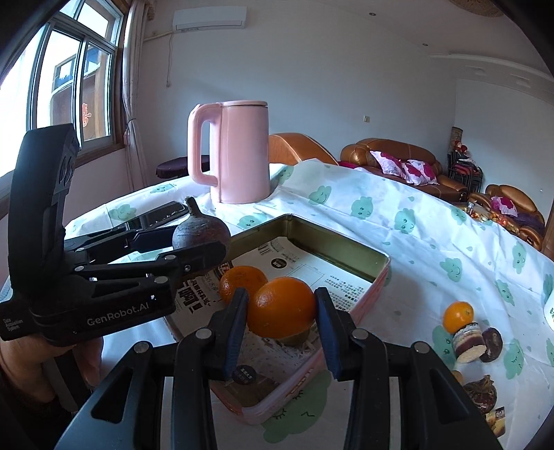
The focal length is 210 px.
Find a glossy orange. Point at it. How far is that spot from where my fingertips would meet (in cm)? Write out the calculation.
Where the fingertips would meet: at (281, 297), depth: about 12.9 cm
Glossy orange: at (247, 277), depth: about 18.8 cm
Ahead = object depth - fingertip depth = 18.8 - 12.9 = 5.9 cm
Right of the fingertips: about -3.0 cm
Down from the fingertips: about -0.2 cm
Total distance = sqrt(ahead^2 + right^2 + down^2) = sqrt(5.9^2 + (-3.0)^2 + (-0.2)^2) = 6.6 cm
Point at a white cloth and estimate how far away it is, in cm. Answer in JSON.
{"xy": [445, 257], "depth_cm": 28.0}
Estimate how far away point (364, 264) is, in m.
0.232
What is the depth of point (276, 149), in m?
1.451
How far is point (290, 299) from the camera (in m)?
0.104
